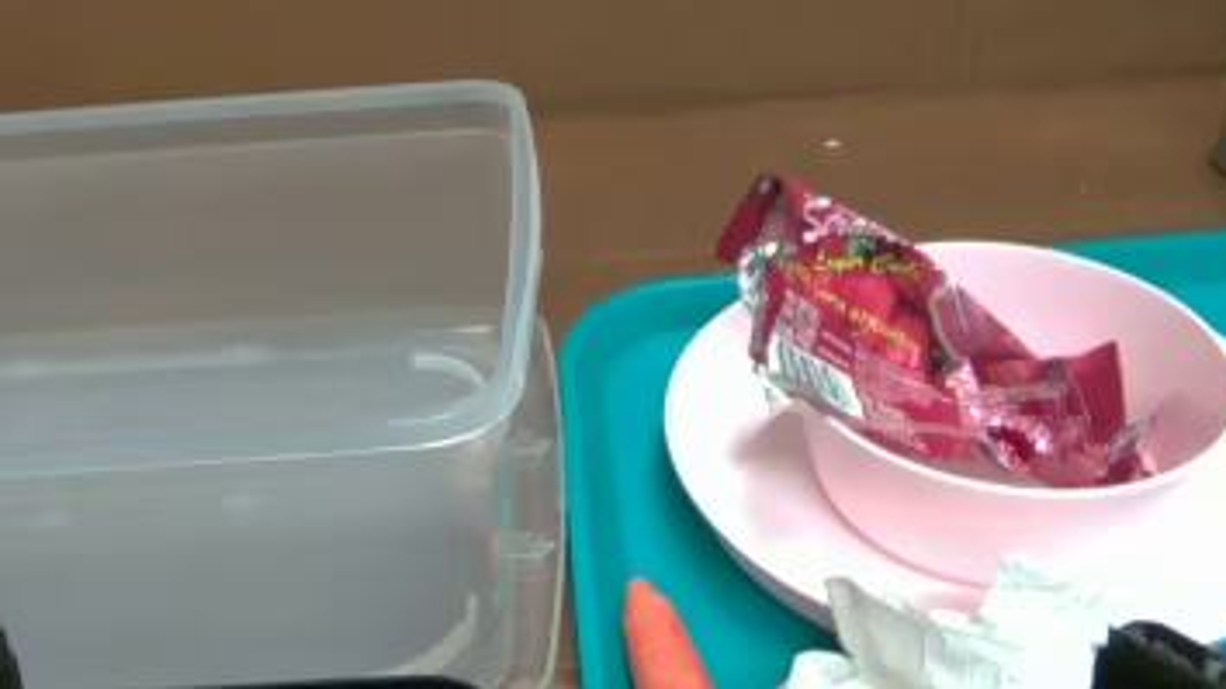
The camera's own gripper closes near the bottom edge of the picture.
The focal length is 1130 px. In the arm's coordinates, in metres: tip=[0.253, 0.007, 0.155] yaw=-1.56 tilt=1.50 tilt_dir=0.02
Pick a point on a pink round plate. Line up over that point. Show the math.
Pink round plate: at (1213, 559)
Going straight down, the gripper lands: below the image
Error right in the image: about 0.160 m
Error up in the image: about 0.144 m
Image right, in the arm's axes = (cos(yaw), sin(yaw)) = (cos(-1.56), sin(-1.56)) = (0.011, -1.000)
Image up, in the arm's axes = (-sin(yaw), cos(yaw)) = (1.000, 0.011)
Move = error right * image right + error up * image up = 0.160 * (0.011, -1.000) + 0.144 * (1.000, 0.011) = (0.146, -0.158) m
New position = tip + move = (0.253, 0.007) + (0.146, -0.158) = (0.399, -0.151) m
Length of the move = sqrt(0.146^2 + (-0.158)^2) = 0.215 m
Lined up before the move (within 0.02 m)? 0.215 >= 0.02, so no
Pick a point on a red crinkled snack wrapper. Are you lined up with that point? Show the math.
Red crinkled snack wrapper: at (874, 344)
Going straight down, the gripper lands: below the image
Error right in the image: about 0.085 m
Error up in the image: about 0.206 m
Image right, in the arm's axes = (cos(yaw), sin(yaw)) = (cos(-1.56), sin(-1.56)) = (0.011, -1.000)
Image up, in the arm's axes = (-sin(yaw), cos(yaw)) = (1.000, 0.011)
Move = error right * image right + error up * image up = 0.085 * (0.011, -1.000) + 0.206 * (1.000, 0.011) = (0.207, -0.083) m
New position = tip + move = (0.253, 0.007) + (0.207, -0.083) = (0.460, -0.076) m
Length of the move = sqrt(0.207^2 + (-0.083)^2) = 0.223 m
Lined up (within 0.02 m)? 0.223 >= 0.02, so no
